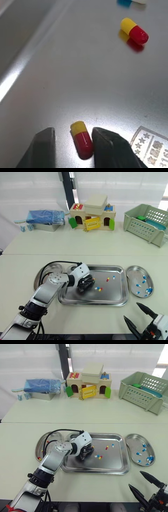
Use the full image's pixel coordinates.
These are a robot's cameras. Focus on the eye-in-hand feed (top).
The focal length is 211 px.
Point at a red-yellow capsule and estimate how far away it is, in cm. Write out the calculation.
Position in the image: (82, 140)
Edge pixels: (76, 121), (88, 158)
Size in the image = √((88 - 76)² + (158 - 121)²) = 39 px
Actual size ≈ 1.9 cm
Distance = focal length × actual size / size in the image = 211 × 1.9 / 39 = 10.3 cm
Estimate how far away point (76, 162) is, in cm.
9.8
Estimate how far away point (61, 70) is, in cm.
12.1
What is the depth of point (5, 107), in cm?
11.0
